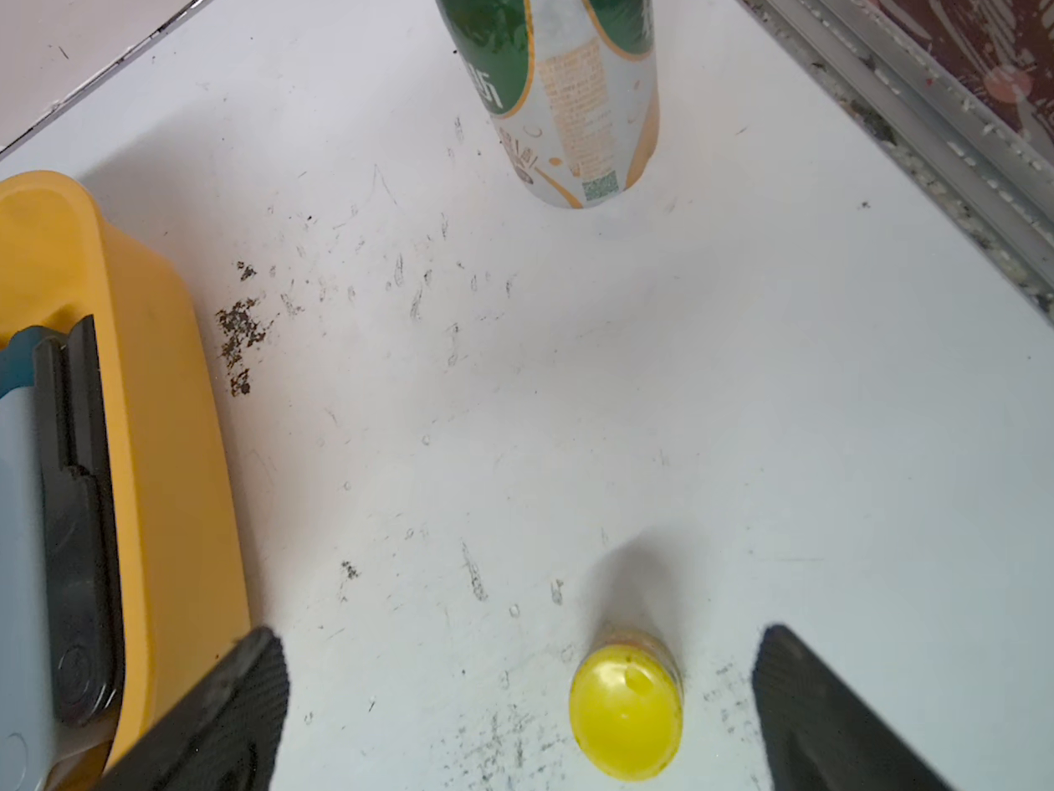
What's the actual width across the yellow cap?
Answer: 3.2 centimetres
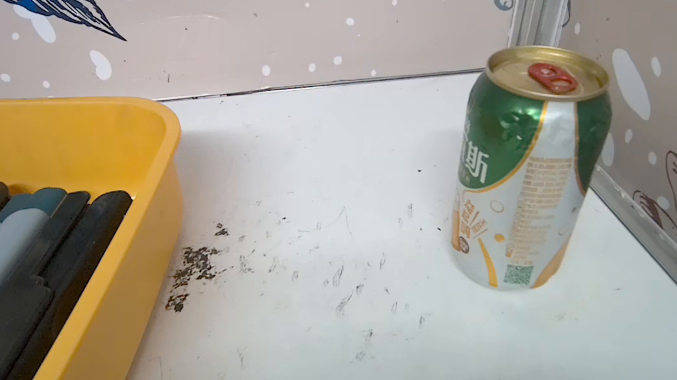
What's the actual width across the can?
Answer: 6.0 centimetres
